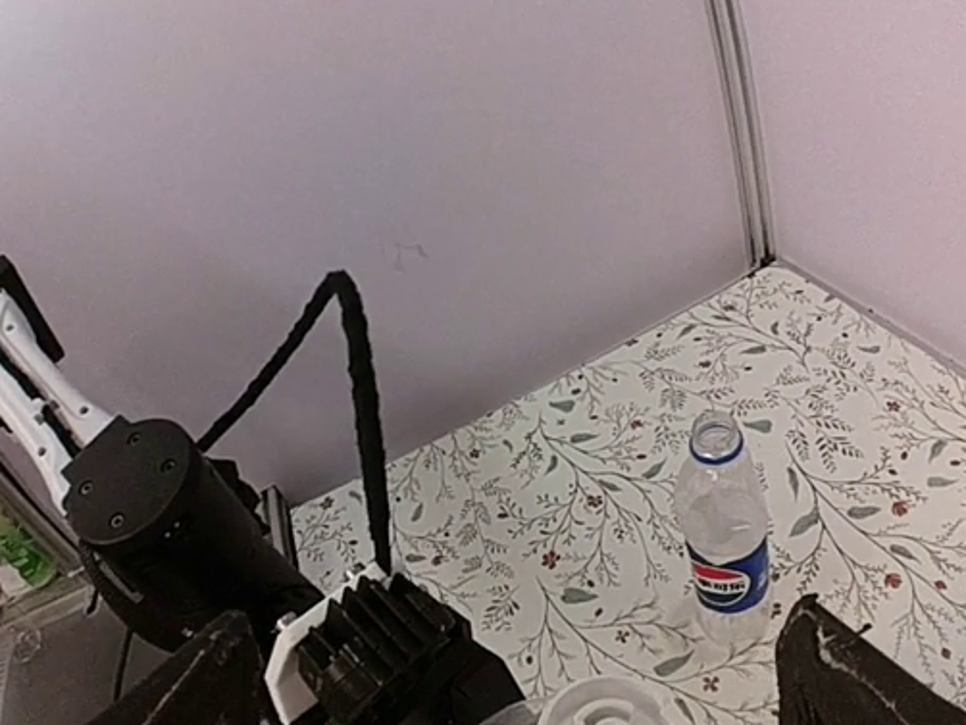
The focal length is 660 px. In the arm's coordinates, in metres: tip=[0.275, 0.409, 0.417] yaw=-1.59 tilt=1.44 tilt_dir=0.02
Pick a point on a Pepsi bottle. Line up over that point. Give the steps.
Pepsi bottle: pixel (722, 527)
Going straight down, the gripper lands at: (568, 717)
Gap right in the picture ≈ 0.055 m
Gap up in the picture ≈ 0.184 m
Picture right, in the arm's axes = (cos(yaw), sin(yaw)) = (cos(-1.59), sin(-1.59)) = (-0.019, -1.000)
Picture up, in the arm's axes = (-sin(yaw), cos(yaw)) = (1.000, -0.019)
Move = gap right · picture right + gap up · picture up = 0.055 · (-0.019, -1.000) + 0.184 · (1.000, -0.019) = (0.183, -0.058) m
Target = tip + move = (0.275, 0.409) + (0.183, -0.058) = (0.458, 0.351) m
Distance to move = √(0.183² + (-0.058)²) = 0.192 m
Already lined up (within 0.02 m)? 0.192 ≥ 0.02, so no
